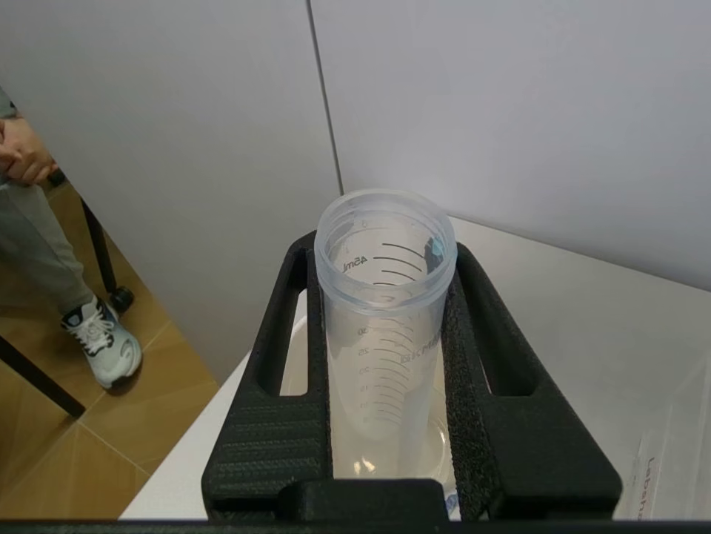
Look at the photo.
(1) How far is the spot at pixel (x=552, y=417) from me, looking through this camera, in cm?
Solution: ~7.4 centimeters
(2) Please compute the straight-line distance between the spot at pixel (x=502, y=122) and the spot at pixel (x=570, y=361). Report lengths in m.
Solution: ~0.135 meters
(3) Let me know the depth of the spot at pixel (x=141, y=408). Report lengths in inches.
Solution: ~45.8 inches
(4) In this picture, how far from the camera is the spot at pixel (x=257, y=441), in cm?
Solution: ~7.1 centimeters
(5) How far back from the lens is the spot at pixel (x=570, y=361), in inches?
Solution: ~10.3 inches
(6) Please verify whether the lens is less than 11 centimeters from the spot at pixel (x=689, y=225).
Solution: No
